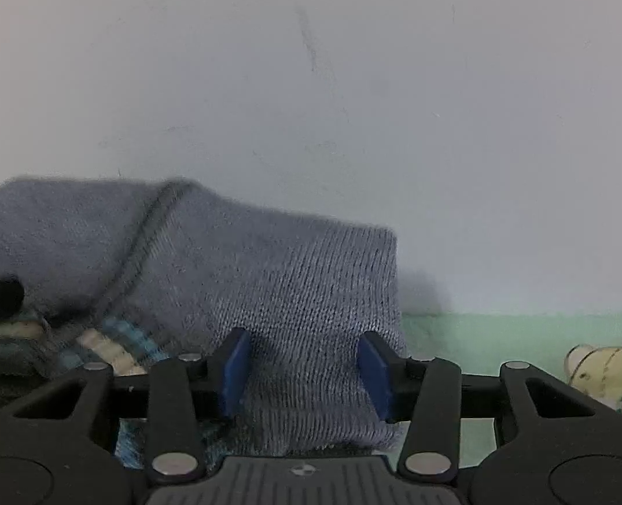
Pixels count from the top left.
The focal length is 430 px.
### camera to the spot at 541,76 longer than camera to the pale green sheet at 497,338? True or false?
false

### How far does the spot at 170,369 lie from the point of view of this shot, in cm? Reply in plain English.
From the viewpoint of this photo, the spot at 170,369 is 9.0 cm away.

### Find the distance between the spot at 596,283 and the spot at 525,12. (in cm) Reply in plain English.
The segment joining the spot at 596,283 and the spot at 525,12 has a length of 24.2 cm.

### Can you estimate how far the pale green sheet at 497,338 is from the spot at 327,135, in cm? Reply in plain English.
The estimated distance from the pale green sheet at 497,338 to the spot at 327,135 is 23.3 cm.

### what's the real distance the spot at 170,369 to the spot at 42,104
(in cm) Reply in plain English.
A straight line from the spot at 170,369 to the spot at 42,104 would be 34.2 cm long.

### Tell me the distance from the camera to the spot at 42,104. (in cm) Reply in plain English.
The z-distance from the camera to the spot at 42,104 is 31.3 cm.

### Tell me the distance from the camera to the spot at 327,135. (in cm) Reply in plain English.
From the look of it, the spot at 327,135 is 29.8 cm from the camera.

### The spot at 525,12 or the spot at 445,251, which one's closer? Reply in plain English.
Between the spot at 445,251 and the spot at 525,12, the one that comes first in depth is the spot at 525,12.

